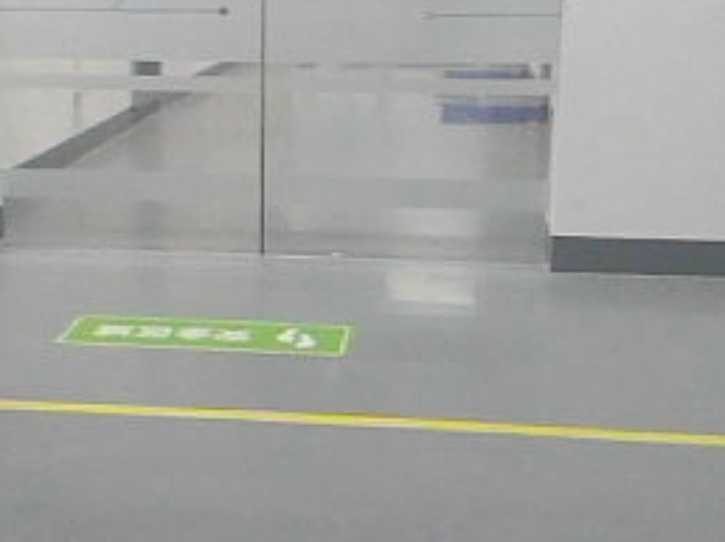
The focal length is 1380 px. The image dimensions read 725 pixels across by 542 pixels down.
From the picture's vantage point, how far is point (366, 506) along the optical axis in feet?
8.143

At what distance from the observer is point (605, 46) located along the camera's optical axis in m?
4.111

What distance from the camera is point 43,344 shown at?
3413 mm

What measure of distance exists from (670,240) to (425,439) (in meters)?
1.651

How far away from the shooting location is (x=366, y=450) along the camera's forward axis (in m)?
2.756

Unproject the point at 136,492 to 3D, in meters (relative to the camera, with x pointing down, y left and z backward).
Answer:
(0.405, 0.410, -2.507)

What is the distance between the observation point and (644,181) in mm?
4185

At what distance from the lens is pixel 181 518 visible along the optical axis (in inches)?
94.41

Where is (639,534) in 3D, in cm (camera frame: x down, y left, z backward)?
(44.4, -46.0, -240.7)

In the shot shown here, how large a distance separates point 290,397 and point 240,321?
628 millimetres

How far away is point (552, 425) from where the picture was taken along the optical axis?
293.3 cm

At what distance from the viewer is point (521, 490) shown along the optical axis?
2.579 metres

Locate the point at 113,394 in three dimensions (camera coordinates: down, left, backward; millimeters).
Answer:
(275, 550, -3052)

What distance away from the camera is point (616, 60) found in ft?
13.510
